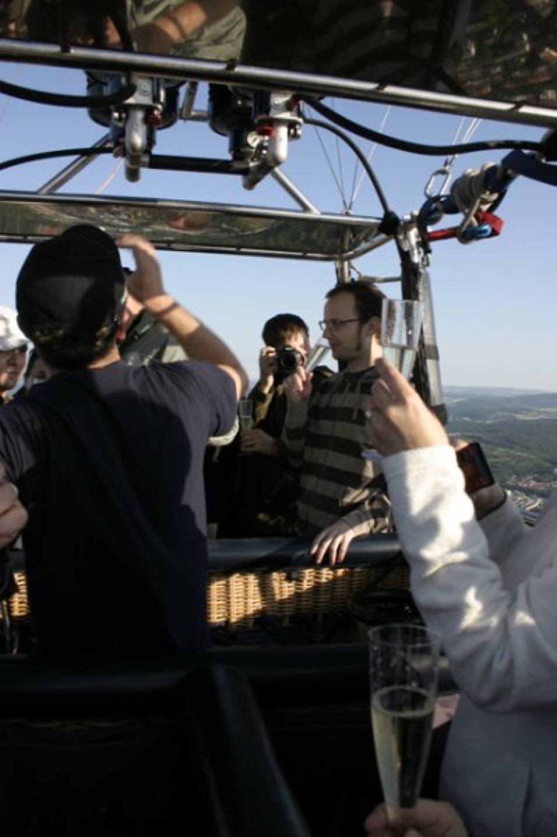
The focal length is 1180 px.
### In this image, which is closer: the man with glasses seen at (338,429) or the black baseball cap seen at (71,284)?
the black baseball cap

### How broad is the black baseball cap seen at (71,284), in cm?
approx. 19.2 cm

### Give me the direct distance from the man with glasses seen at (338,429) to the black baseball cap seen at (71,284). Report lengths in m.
approx. 1.262 m

